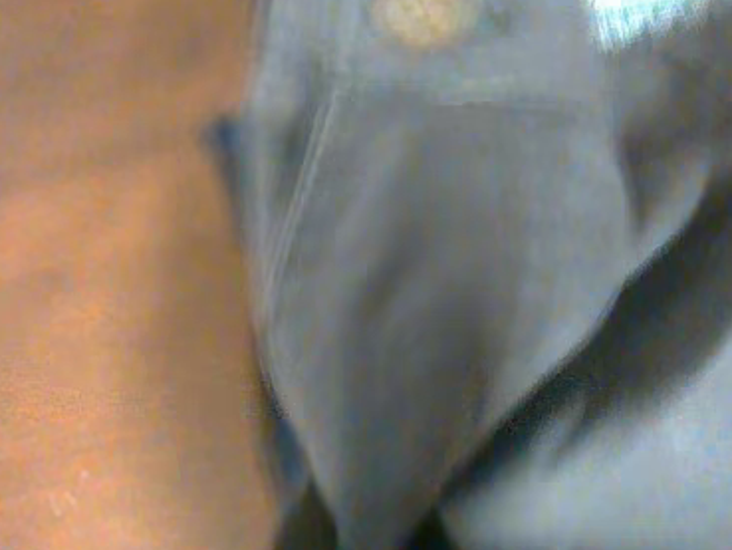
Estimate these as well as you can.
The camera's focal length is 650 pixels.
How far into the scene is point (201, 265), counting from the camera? 27.4 cm
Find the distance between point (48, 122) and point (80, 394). 12.5 cm
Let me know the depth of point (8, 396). 27.6 cm
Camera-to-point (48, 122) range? 29.2 cm
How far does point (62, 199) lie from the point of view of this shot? 28.6 cm
